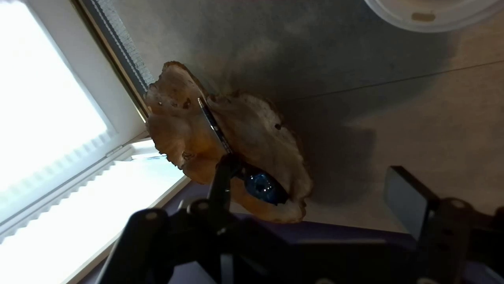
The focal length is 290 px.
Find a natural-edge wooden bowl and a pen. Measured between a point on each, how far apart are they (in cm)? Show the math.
Natural-edge wooden bowl: at (252, 142), depth ~ 45.0 cm
Pen: at (215, 126), depth ~ 45.2 cm
Difference across the image ~ 6.3 cm
Depth difference = 45.2 - 45.0 = 0.2 cm
Straight-line distance = sqrt(difference across the image**2 + depth difference**2) = sqrt(6.3**2 + 0.2**2) = 6.3 cm
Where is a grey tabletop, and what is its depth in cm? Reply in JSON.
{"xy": [425, 102], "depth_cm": 30.1}
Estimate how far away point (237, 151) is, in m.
0.476
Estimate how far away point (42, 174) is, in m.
1.509
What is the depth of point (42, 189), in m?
1.505
